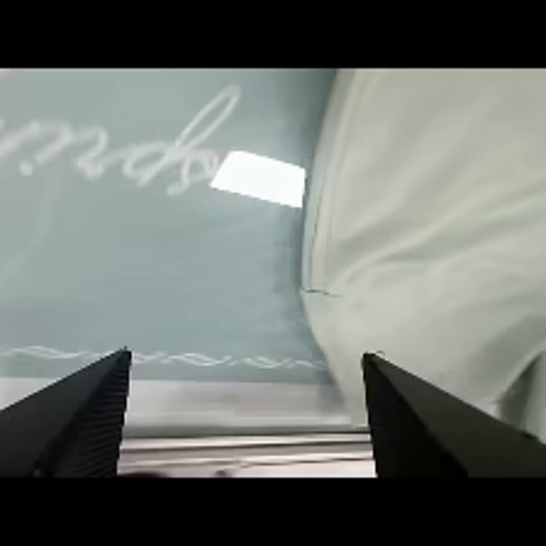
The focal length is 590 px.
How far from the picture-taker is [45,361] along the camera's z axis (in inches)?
10.45
